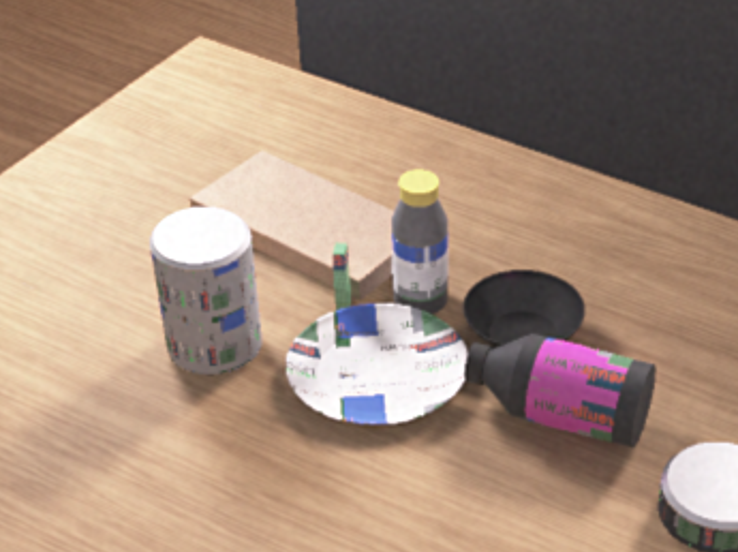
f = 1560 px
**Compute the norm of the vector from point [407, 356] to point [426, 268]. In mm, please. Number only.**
72

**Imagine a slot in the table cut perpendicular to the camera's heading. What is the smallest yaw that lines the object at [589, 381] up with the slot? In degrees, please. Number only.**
23

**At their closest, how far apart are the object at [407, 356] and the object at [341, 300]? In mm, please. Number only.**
8

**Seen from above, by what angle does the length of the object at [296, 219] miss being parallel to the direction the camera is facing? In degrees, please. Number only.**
49

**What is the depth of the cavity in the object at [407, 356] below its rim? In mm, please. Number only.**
10

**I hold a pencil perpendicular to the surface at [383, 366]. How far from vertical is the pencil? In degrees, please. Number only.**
0

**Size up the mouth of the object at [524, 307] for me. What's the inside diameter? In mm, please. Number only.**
94

